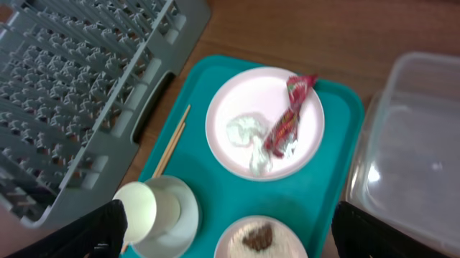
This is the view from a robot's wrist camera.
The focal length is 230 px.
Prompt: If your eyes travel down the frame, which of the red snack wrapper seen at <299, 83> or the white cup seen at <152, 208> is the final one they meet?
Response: The white cup

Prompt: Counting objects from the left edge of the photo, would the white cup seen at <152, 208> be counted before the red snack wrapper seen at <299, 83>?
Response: Yes

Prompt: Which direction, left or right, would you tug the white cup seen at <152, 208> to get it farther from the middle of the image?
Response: Left

